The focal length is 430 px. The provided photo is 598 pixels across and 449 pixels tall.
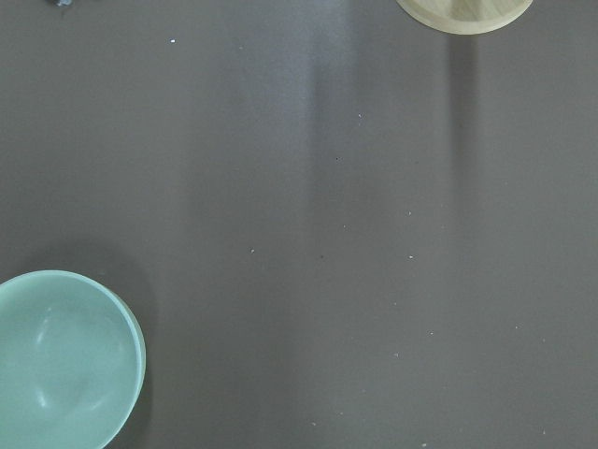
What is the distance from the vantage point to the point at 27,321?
1.108 ft

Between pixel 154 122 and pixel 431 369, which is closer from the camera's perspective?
pixel 431 369

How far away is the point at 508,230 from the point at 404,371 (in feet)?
0.486

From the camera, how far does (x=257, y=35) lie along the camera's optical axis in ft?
1.287

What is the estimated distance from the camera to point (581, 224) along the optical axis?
0.368 meters

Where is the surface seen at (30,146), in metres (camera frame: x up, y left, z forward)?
(0.067, 0.236, 0.377)

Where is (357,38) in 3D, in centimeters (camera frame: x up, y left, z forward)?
(16.7, -5.2, 39.2)

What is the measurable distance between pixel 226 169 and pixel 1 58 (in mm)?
231

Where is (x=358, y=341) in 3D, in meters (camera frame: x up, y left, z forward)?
(-0.097, -0.048, 0.355)

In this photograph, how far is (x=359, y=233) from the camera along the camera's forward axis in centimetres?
36.7

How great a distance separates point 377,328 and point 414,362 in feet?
0.131

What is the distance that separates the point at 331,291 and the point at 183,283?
0.123 metres

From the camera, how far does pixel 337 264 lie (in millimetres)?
363

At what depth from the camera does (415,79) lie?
386mm

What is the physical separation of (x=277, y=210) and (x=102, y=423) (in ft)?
0.689

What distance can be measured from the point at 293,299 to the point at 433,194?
0.490 feet

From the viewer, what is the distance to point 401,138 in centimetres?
37.9

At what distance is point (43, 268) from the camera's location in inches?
14.27

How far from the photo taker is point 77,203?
0.370 m

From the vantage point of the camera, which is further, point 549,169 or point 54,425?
point 549,169
